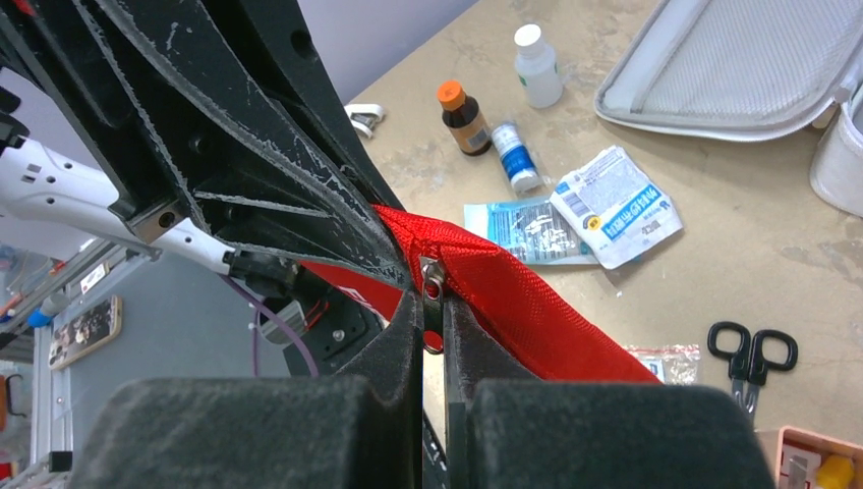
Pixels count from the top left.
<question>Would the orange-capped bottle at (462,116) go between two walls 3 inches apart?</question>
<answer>Yes</answer>
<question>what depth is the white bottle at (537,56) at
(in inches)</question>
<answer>18.8 inches</answer>
